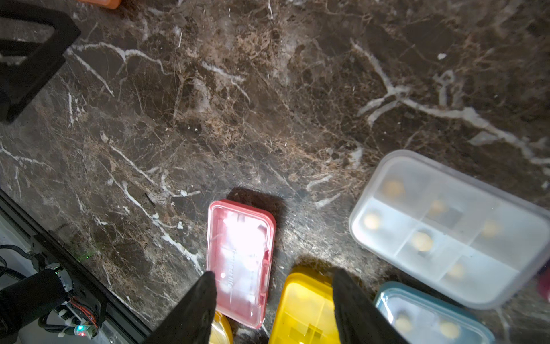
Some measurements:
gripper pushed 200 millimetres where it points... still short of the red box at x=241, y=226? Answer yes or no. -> No.
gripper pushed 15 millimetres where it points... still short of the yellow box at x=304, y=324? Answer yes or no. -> Yes.
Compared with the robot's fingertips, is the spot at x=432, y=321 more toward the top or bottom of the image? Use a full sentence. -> The spot at x=432, y=321 is closer to the bottom edge than the robot's fingertips.
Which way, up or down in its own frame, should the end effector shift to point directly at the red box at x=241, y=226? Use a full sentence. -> For pointing at the red box at x=241, y=226, the required vertical shift in the end effector's frame is down.
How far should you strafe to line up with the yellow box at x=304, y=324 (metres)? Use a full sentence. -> The lateral offset of the yellow box at x=304, y=324 from the gripper fingertips is 0.025 metres right.
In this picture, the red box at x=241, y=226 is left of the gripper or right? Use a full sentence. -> Aligning the TCP with the red box at x=241, y=226 requires a shift to the left.
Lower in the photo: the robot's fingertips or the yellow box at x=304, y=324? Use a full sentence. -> The yellow box at x=304, y=324 is lower in the photo.
